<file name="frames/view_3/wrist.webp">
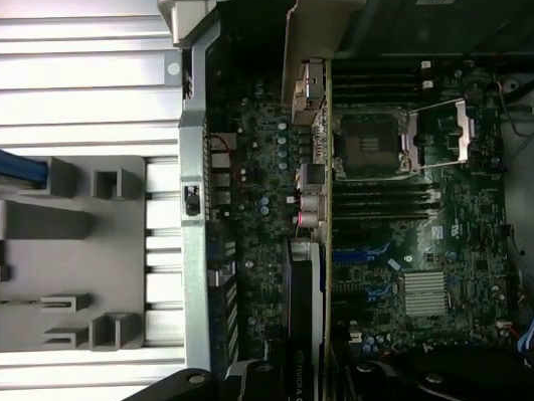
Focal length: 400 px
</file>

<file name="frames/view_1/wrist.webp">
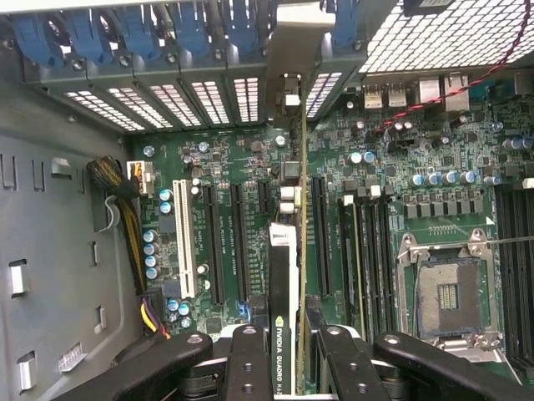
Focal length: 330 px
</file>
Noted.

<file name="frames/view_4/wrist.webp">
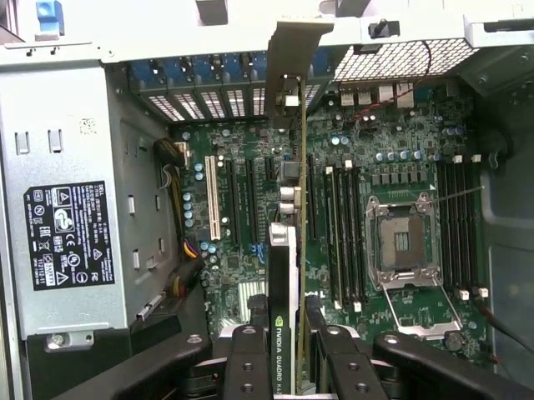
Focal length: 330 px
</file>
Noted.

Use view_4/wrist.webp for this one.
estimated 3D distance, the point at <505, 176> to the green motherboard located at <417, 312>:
17cm
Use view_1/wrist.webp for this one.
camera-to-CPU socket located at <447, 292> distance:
25cm
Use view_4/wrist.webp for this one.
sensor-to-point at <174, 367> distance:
9cm
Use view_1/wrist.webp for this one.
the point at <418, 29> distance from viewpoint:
16cm
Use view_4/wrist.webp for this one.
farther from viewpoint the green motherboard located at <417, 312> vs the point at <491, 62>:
the green motherboard located at <417, 312>
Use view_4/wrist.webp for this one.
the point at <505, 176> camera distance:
33cm
